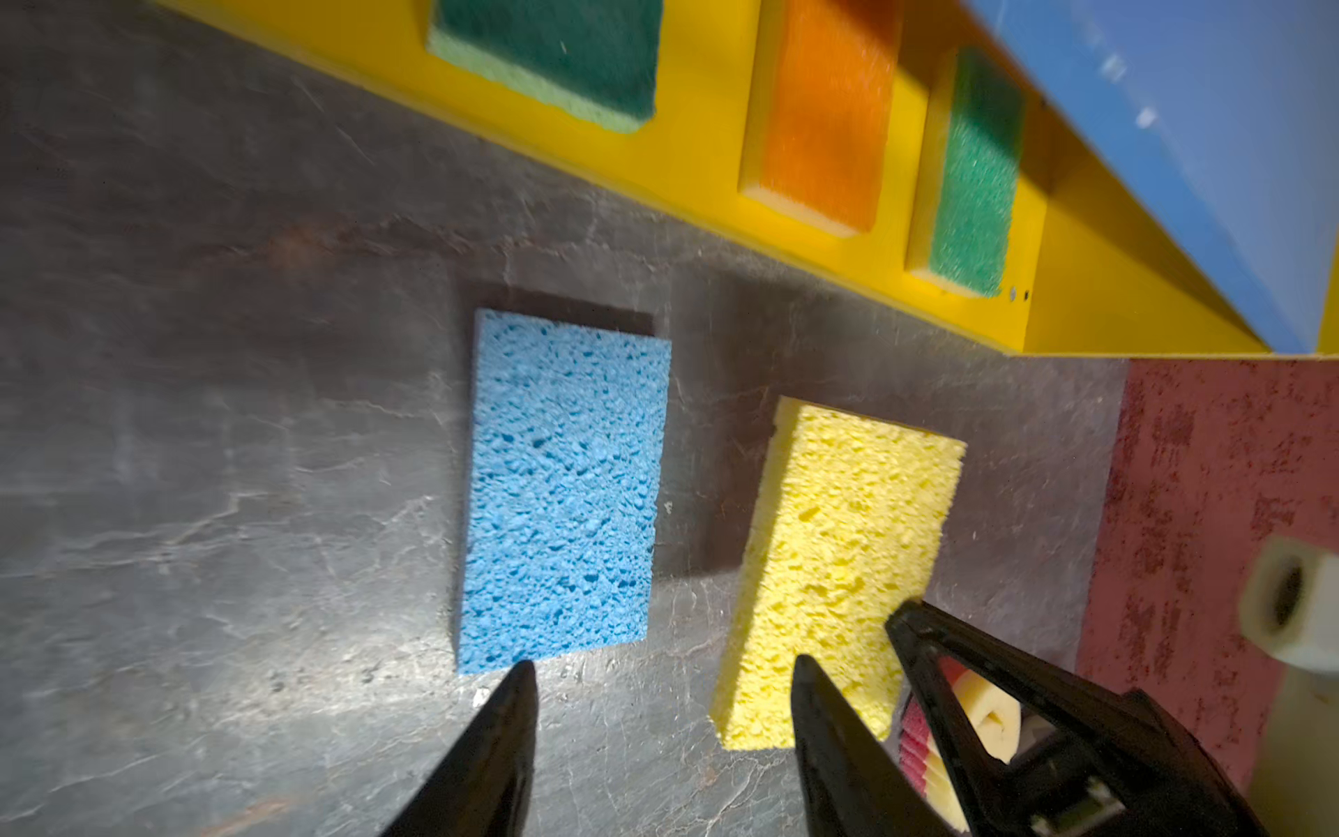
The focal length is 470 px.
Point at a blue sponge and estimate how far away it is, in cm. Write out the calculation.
Location: (563, 493)
Opposite edges: (468, 481), (658, 496)
Span in the image = sqrt((658 - 468)^2 + (496 - 481)^2) = 191 px
Actual span: about 7.5 cm
Distance = focal length * actual span / span in the image = 470 * 7.5 / 191 = 18.5 cm
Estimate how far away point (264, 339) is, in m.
0.141
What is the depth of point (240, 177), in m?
0.134
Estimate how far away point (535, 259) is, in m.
0.180
